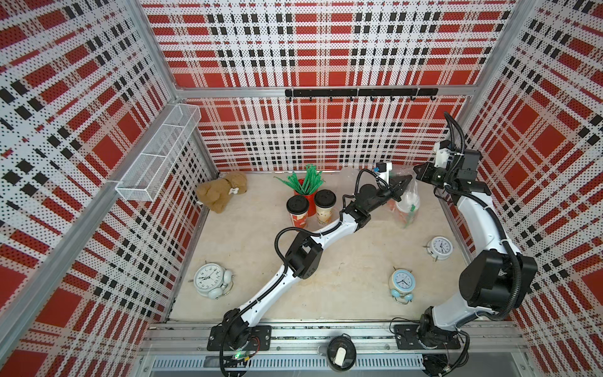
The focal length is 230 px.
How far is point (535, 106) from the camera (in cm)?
69.1
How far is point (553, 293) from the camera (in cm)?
64.5
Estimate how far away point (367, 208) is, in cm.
78.3
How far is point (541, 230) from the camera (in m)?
0.68
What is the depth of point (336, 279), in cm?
88.3
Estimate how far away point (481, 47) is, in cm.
80.7
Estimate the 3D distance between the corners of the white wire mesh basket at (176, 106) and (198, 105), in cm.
7.8
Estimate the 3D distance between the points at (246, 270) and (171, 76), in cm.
78.9
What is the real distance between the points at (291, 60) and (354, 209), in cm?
58.4
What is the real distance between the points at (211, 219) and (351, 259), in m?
0.65
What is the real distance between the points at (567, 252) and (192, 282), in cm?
113.9
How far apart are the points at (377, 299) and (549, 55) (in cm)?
90.5
